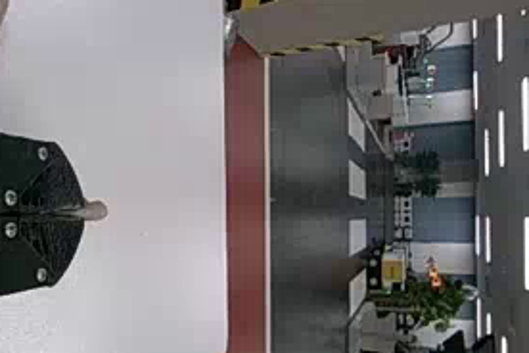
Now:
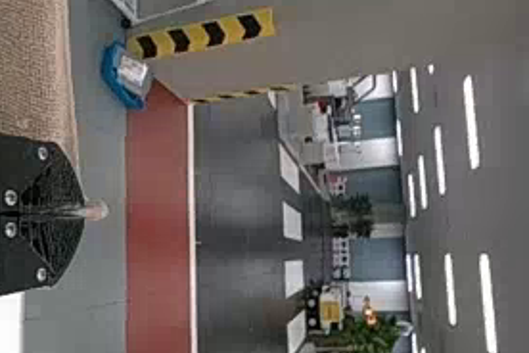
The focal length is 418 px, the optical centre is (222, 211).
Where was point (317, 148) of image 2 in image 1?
[385, 102]
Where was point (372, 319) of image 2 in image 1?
[437, 281]
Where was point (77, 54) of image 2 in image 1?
hidden
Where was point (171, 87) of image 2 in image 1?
[250, 40]
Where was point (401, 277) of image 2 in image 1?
[468, 239]
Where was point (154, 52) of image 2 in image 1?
[238, 5]
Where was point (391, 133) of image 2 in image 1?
[467, 85]
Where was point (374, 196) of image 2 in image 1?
[442, 153]
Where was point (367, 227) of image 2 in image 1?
[432, 186]
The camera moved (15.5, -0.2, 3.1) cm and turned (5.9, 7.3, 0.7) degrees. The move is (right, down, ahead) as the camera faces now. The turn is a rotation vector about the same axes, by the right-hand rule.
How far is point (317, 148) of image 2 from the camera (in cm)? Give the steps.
In image 1: (385, 102)
Lens distortion: small
With the camera's turn undone = (385, 102) rotated by (-5.9, -7.3, -0.7) degrees = (323, 149)
Parallax in x = 323 - 317 = 6 px, too small to triangulate
Depth ≈ 829.0 cm
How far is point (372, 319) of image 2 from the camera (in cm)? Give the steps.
In image 1: (437, 281)
Lens distortion: small
With the camera's turn undone = (437, 281) rotated by (-5.9, -7.3, -0.7) degrees = (378, 319)
Parallax in x = 378 - 372 = 6 px, too small to triangulate
Depth ≈ 846.9 cm
